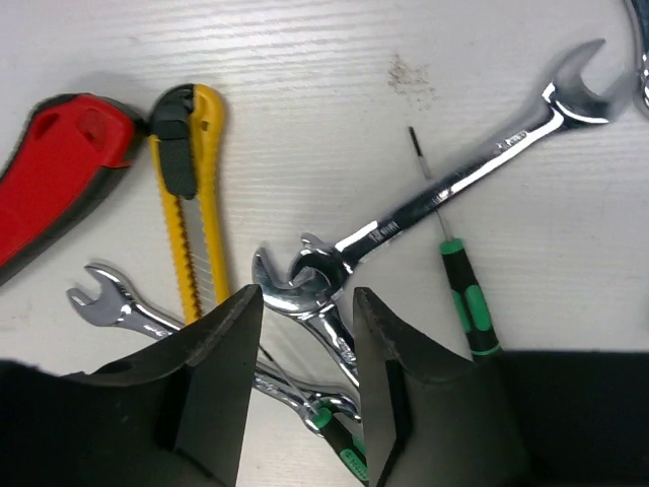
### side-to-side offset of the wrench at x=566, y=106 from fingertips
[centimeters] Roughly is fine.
10 centimeters to the right

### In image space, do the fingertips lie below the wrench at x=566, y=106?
yep

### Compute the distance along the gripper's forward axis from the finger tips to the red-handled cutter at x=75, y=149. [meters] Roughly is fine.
0.05 meters

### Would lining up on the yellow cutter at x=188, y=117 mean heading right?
nope

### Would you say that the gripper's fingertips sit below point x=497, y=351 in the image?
nope

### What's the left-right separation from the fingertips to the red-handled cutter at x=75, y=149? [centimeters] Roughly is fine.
9 centimeters to the left

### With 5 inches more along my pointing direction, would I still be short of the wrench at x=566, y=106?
nope

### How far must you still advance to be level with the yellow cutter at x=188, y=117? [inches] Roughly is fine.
2 inches

